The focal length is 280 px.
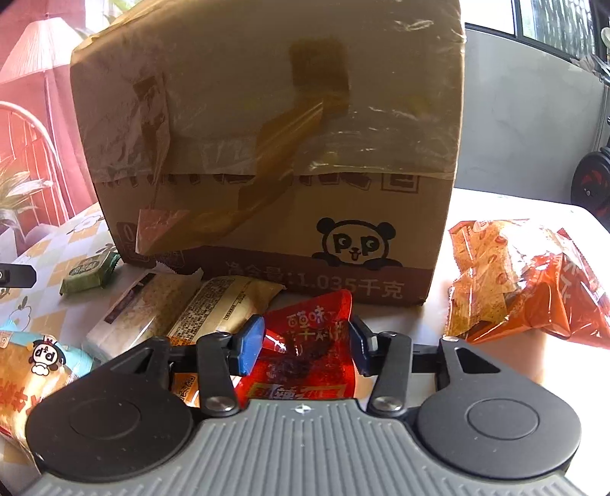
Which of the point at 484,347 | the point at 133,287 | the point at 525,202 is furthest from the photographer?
the point at 525,202

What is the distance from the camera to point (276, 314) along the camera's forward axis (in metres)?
0.14

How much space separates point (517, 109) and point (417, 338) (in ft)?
5.13

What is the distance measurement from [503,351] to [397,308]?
0.08 m

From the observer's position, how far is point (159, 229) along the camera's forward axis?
14.9 cm

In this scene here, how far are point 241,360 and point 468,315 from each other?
0.393 feet

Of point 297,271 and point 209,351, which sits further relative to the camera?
point 297,271

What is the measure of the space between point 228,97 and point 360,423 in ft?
0.51

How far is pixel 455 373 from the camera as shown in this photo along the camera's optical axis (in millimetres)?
64

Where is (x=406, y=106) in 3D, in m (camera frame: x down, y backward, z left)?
(-0.070, -0.118, -0.050)

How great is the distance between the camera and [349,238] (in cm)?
17.0

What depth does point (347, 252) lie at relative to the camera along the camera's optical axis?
17.5 cm

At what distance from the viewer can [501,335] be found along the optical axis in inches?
4.59

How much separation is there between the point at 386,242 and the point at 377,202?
1.03 inches

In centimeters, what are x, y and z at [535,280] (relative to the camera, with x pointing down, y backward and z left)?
(1.5, -11.2, -12.2)

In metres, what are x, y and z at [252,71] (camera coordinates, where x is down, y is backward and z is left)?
(-0.094, -0.125, 0.027)

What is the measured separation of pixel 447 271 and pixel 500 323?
10.3 centimetres

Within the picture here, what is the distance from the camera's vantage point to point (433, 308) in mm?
184

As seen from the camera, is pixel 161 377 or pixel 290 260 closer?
pixel 161 377

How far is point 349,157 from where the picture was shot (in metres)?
0.14

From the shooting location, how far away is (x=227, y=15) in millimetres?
106

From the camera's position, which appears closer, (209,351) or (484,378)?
(484,378)

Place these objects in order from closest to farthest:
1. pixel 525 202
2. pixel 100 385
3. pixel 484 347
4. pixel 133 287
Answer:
pixel 100 385 < pixel 484 347 < pixel 133 287 < pixel 525 202
